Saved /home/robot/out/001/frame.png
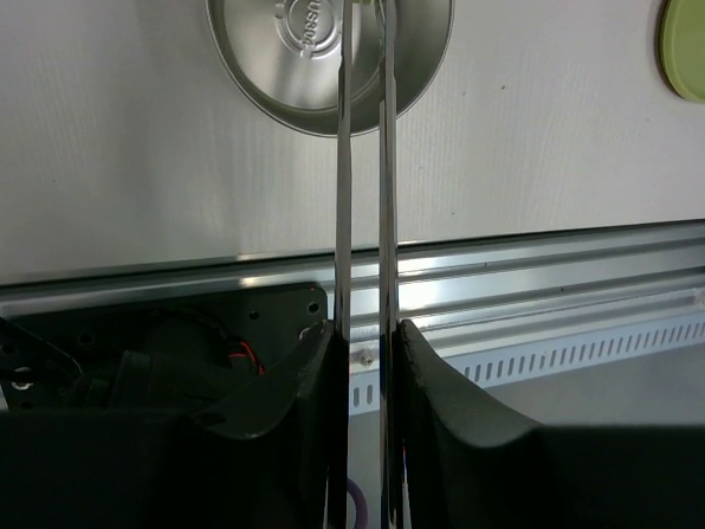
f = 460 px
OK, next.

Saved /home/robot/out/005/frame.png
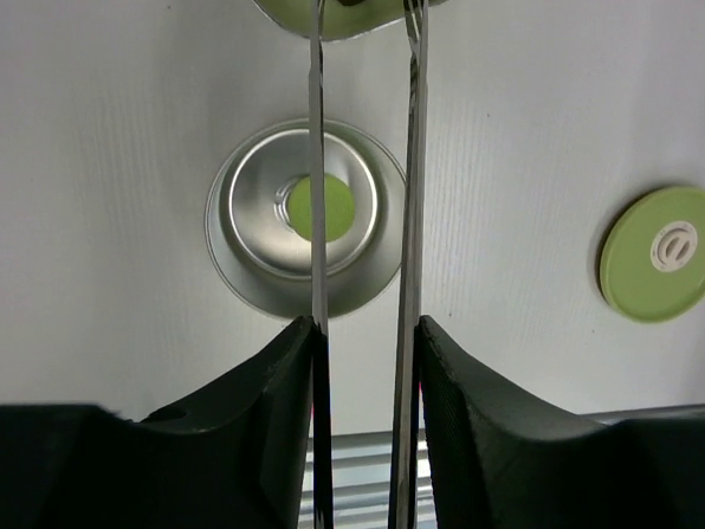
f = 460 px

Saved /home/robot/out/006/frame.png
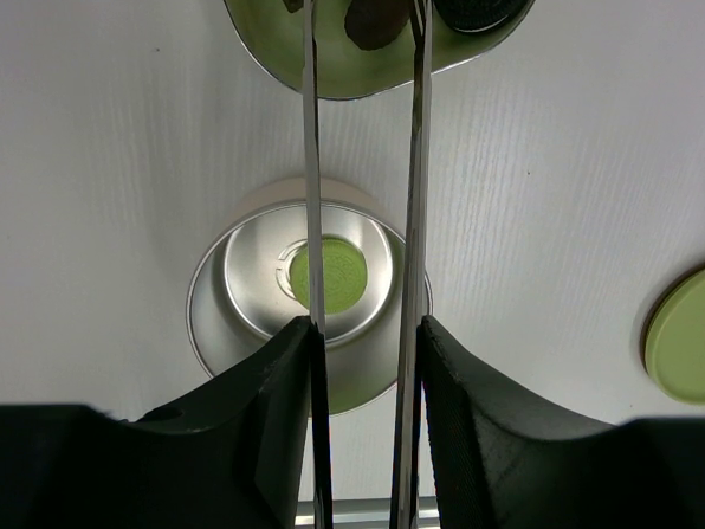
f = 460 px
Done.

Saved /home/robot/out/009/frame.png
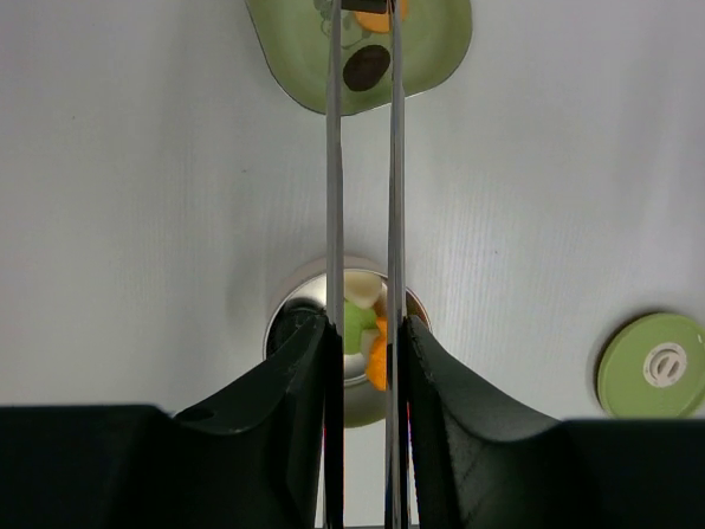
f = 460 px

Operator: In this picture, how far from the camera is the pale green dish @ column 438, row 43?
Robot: around 330 mm
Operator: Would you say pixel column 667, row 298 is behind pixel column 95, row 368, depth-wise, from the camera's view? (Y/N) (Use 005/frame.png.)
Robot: Y
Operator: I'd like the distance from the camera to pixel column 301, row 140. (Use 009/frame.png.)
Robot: around 344 mm
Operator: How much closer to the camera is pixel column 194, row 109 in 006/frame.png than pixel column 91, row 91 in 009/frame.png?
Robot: 83 mm
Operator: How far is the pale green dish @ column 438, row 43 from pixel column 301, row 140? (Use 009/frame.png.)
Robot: around 121 mm
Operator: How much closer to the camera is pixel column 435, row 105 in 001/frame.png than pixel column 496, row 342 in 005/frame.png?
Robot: 76 mm
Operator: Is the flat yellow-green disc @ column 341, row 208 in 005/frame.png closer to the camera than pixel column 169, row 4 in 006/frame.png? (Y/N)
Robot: N
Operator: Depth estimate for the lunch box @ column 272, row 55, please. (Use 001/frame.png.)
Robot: around 263 mm
